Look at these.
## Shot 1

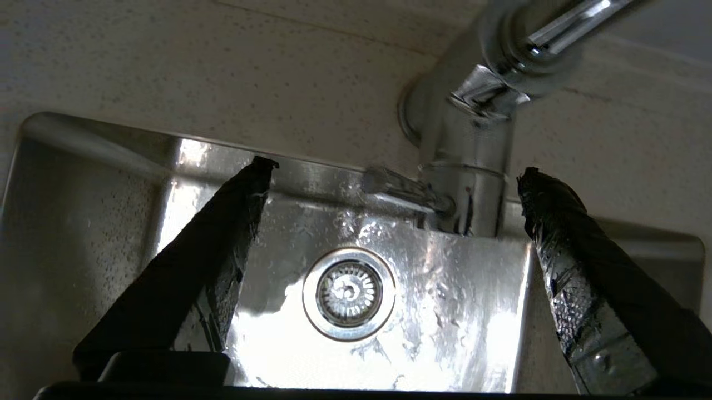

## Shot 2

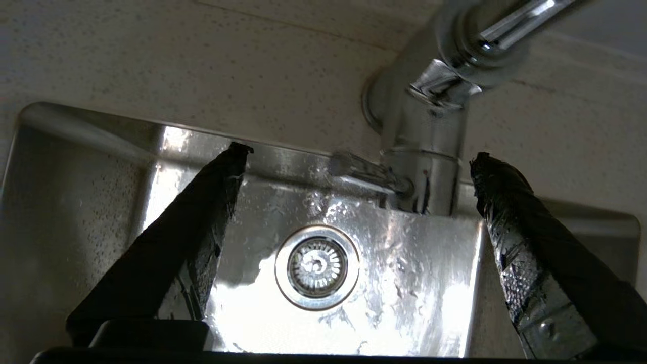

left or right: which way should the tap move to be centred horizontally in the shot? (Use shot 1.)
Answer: Left
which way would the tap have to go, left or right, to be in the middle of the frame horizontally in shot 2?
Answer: Left
